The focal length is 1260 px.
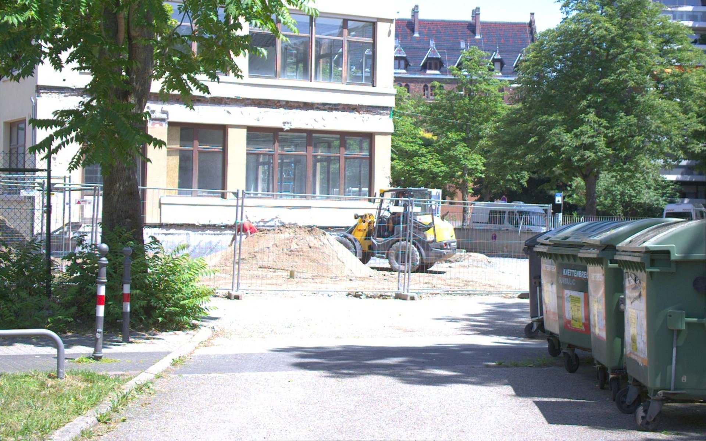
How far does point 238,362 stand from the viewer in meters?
12.5

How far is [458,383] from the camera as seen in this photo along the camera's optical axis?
445 inches

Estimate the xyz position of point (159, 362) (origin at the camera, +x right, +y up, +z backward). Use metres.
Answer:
(-1.82, -1.39, -11.99)

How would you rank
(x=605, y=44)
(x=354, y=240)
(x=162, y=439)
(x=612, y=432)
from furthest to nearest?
(x=605, y=44) → (x=354, y=240) → (x=612, y=432) → (x=162, y=439)

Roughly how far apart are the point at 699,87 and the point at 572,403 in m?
47.4

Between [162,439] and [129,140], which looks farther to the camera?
[129,140]

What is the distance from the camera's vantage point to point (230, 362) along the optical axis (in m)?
12.5

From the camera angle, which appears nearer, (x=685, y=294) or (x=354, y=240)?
(x=685, y=294)

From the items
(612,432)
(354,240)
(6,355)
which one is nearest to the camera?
(612,432)

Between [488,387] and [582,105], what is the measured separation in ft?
154

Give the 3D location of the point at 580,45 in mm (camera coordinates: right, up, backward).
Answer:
(10003, 7382, -54777)

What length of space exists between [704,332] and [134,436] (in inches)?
151

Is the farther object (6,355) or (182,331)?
(182,331)

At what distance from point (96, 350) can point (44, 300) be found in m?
1.67

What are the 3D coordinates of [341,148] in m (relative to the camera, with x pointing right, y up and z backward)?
(-0.39, 2.71, -50.85)

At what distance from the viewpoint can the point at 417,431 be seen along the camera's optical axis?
8.58 meters

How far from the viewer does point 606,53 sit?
2172 inches

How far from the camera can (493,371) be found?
12.4 metres

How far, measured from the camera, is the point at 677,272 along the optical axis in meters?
8.43

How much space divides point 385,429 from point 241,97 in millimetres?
35952

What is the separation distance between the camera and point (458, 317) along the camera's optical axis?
20256 mm

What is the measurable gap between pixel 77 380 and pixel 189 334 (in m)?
4.39

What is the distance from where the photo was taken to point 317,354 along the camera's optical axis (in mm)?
13600
